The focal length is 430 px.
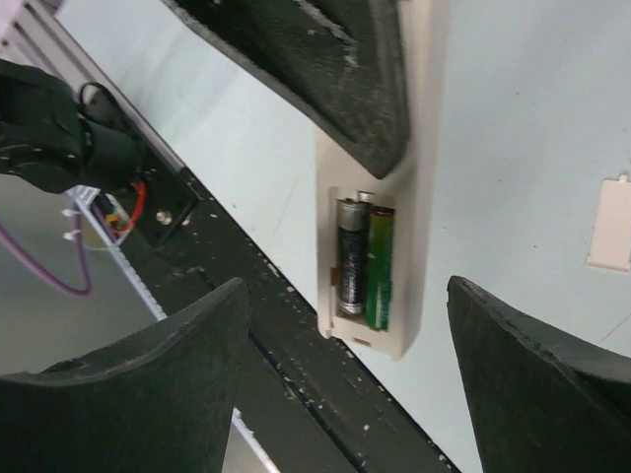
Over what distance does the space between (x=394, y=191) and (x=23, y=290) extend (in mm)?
562

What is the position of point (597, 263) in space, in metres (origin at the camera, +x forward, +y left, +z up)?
(0.274, -0.194, -0.019)

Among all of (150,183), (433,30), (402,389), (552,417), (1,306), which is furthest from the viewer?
(1,306)

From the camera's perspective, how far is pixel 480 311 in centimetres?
11.1

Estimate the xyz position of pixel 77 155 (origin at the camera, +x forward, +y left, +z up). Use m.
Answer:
(0.375, 0.201, 0.069)

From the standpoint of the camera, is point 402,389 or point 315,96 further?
point 402,389

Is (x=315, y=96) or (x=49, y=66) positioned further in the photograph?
(x=49, y=66)

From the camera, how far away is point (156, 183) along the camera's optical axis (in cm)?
44.6

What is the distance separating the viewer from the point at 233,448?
0.386 m

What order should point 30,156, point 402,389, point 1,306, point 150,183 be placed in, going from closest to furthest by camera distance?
point 402,389 → point 30,156 → point 150,183 → point 1,306

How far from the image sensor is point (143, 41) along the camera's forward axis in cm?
48.6

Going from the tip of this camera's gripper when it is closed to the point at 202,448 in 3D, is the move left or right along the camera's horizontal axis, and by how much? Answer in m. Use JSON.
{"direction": "left", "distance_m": 0.039}

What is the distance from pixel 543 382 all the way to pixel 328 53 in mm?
92

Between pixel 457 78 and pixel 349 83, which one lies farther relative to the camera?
pixel 457 78

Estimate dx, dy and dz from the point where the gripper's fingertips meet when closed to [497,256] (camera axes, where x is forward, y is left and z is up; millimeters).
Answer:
(155, -123, 3)

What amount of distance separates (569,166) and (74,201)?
1.671ft

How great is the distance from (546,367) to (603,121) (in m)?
0.282

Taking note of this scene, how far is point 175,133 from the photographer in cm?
45.3

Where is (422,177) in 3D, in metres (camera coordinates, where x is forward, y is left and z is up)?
(0.124, -0.032, 0.017)

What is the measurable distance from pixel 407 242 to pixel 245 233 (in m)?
0.290

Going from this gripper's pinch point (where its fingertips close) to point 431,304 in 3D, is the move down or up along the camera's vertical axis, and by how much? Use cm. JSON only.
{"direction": "down", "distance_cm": 3.6}

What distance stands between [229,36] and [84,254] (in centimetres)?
44.2

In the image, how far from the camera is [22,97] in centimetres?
34.6

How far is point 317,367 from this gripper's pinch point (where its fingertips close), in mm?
229

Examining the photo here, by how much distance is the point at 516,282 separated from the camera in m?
0.297

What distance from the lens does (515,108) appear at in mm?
307

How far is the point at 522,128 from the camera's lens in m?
0.304
